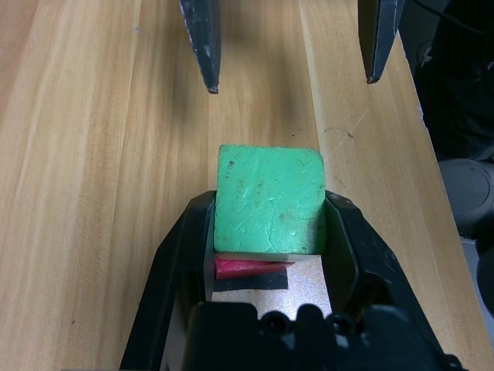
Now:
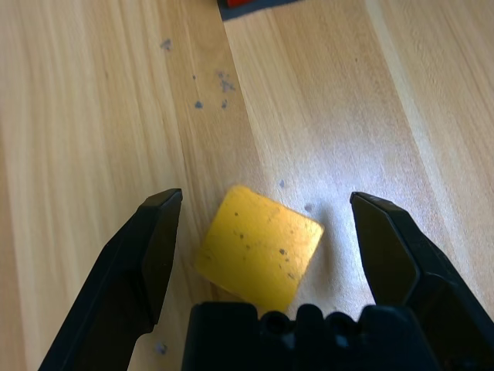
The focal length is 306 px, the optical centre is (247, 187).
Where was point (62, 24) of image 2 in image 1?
[54, 246]
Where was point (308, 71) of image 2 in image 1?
out of view
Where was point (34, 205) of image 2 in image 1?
out of view
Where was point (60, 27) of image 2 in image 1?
[50, 249]
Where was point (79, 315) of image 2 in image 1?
on the gripper
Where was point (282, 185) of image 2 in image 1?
out of view
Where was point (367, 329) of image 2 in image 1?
on the gripper
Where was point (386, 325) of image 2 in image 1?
on the gripper
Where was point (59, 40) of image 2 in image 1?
[44, 264]
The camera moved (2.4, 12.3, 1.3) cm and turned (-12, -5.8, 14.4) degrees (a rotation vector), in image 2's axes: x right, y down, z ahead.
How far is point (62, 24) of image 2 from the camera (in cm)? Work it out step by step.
Same point in image 1: (54, 246)
Lens distortion: small
With the camera's turn undone = (54, 246) rotated by (12, 5.8, -14.4) degrees = (111, 219)
Shift in y = 219 - 24 = 195 px
Pixels from centre = 219 - 187 = 32 px
Depth = (focal length * move down - pixels from centre * move ahead) / shift = (306 * 12.3 - 32 * 1.3) / 195 = (3763.8 - 41.6) / 195 = 3722.2 / 195 = 19.1 cm
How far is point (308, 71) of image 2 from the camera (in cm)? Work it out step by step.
Same point in image 1: out of view, so can't triangulate
Depth ~ 16.9 cm
